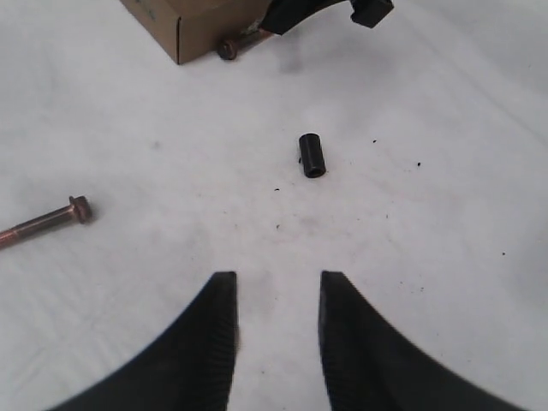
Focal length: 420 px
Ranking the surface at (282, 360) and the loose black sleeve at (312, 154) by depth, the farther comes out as the loose black sleeve at (312, 154).
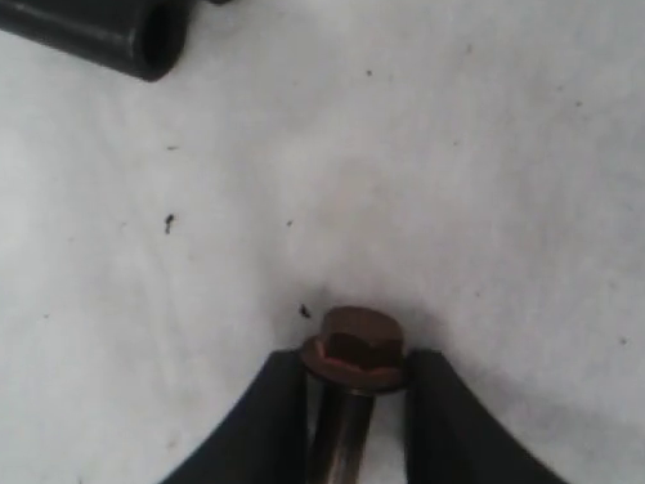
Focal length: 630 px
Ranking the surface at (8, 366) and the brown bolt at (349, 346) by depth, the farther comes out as the surface at (8, 366).
